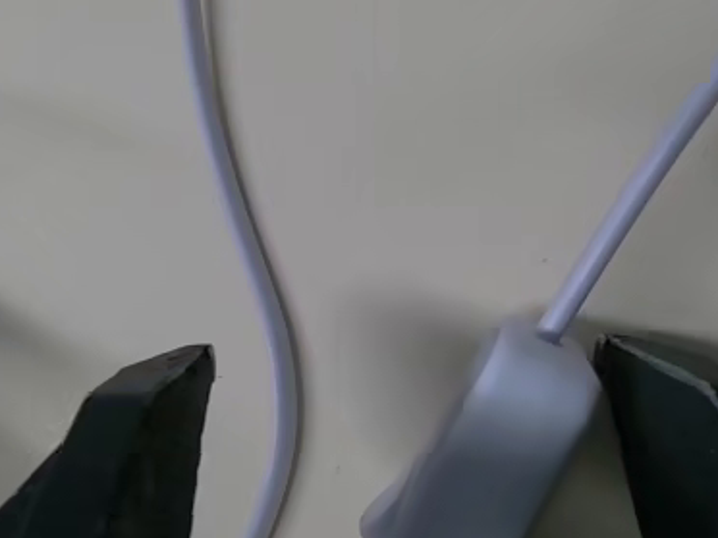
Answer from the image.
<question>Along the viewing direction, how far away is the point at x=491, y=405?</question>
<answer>about 3.6 in</answer>
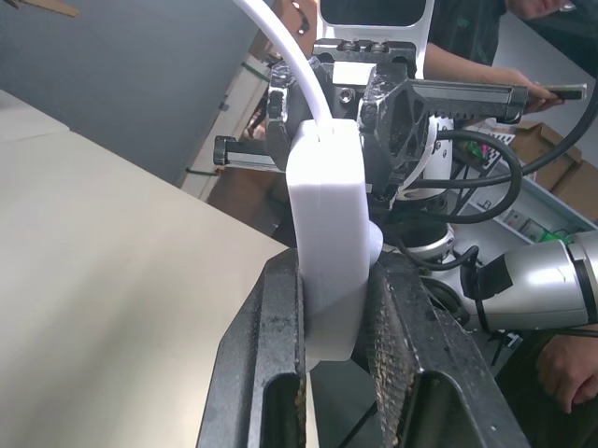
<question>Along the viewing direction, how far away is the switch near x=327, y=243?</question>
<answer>about 2.9 in</answer>
